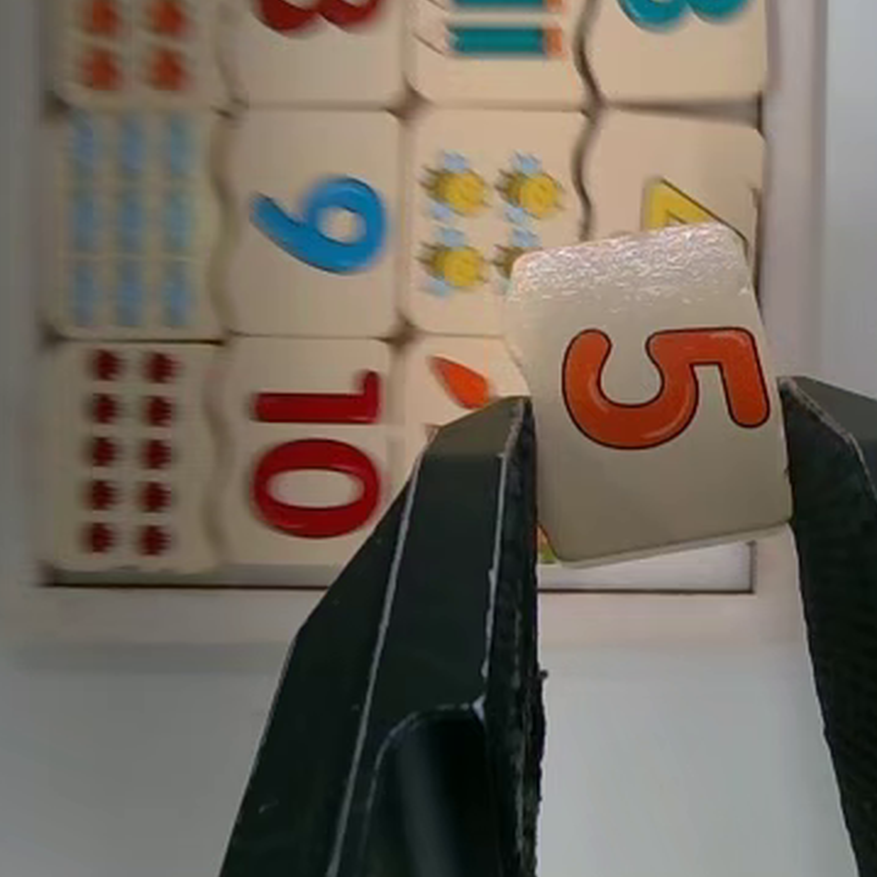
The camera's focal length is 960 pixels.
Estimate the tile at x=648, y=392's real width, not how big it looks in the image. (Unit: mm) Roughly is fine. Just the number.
25
